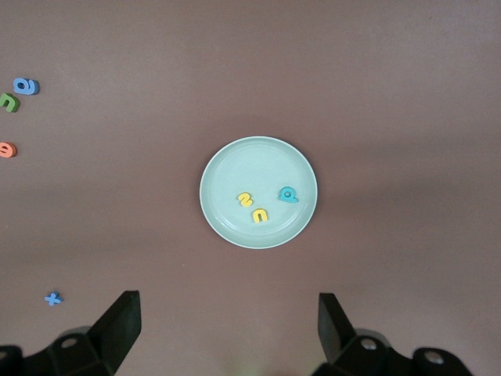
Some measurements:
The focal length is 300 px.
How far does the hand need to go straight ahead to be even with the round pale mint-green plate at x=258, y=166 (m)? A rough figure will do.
0.36 m

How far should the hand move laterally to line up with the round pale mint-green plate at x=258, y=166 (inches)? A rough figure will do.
1 in right

